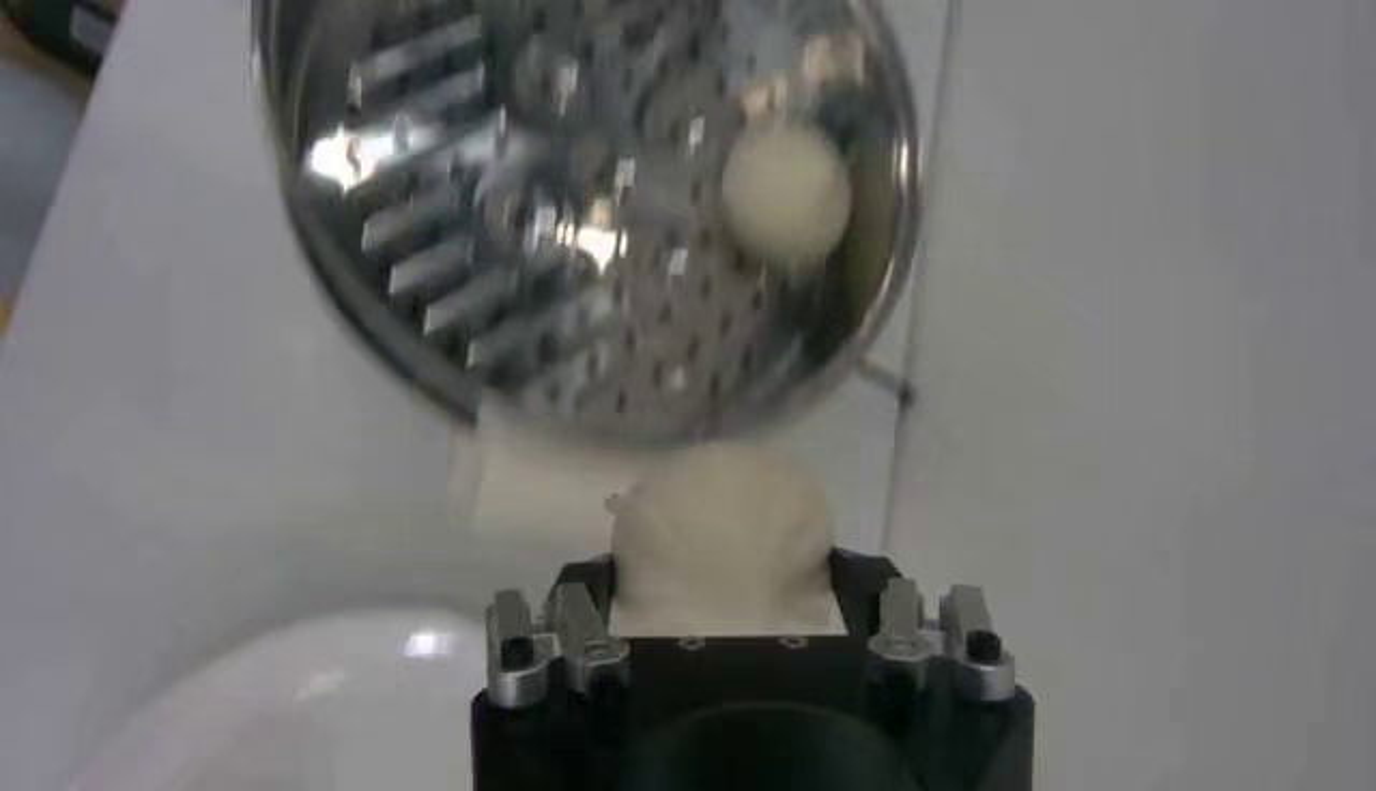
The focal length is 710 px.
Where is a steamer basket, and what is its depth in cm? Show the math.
Location: (588, 196)
Endpoints: (295, 225), (919, 225)
Apparent size = 919 - 295 = 624 px
Actual size ≈ 29.5 cm
Distance from the camera = focal length × actual size / apparent size = 710 × 29.5 / 624 = 33.6 cm
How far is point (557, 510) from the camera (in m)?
0.29
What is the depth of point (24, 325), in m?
0.38
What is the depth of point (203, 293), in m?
0.42
